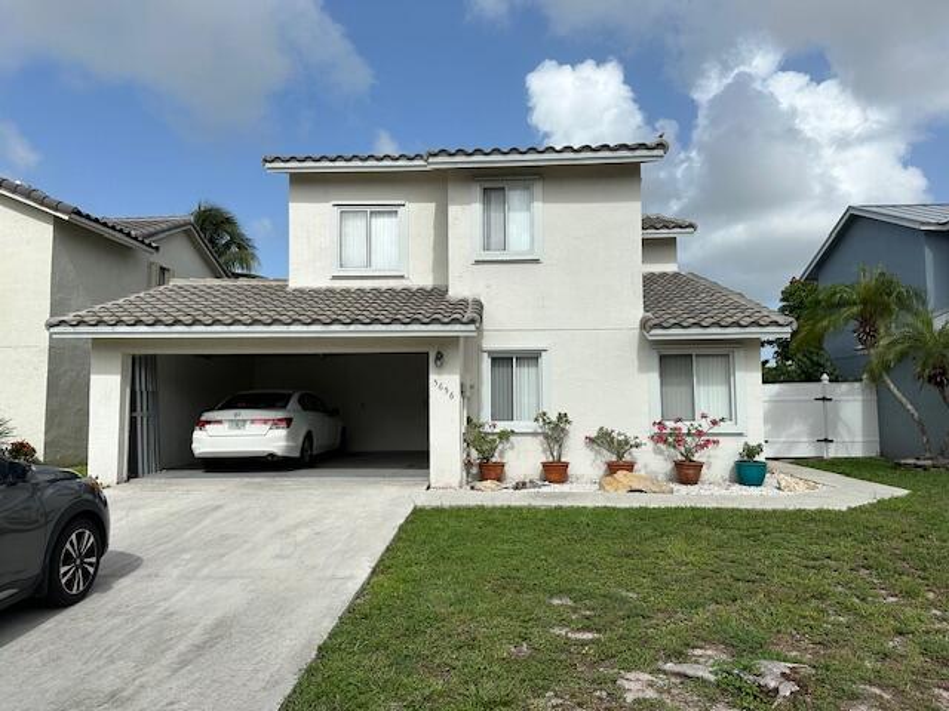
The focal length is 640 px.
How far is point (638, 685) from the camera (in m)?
3.666
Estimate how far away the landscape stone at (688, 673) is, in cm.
382.6
